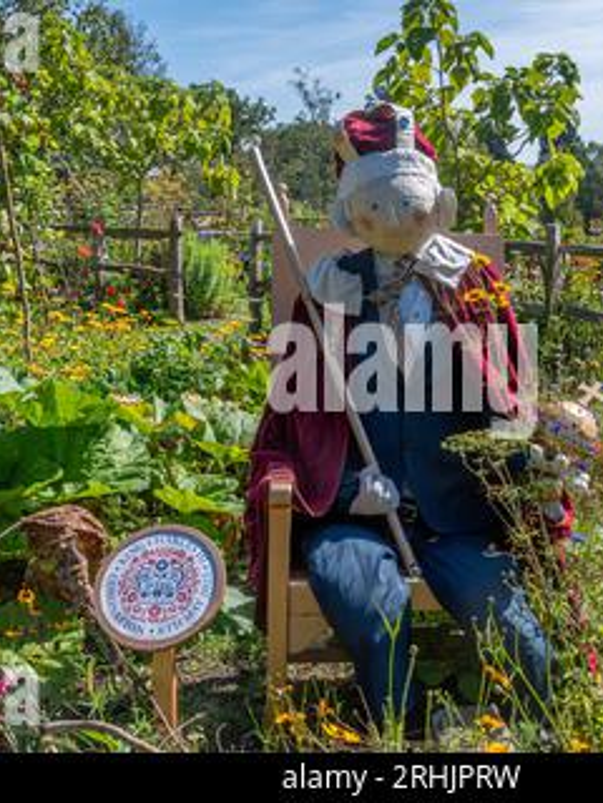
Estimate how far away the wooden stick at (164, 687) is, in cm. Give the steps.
Opposite edges: (163, 649), (168, 726)
Physical size ≈ 15.0 cm
Size in pixels = √((168 - 163)² + (726 - 649)²) = 77 px
Focal length ≈ 1160 px
Depth = focal length · physical size / size in pixels = 1160 · 15.0 / 77 = 226.0 cm
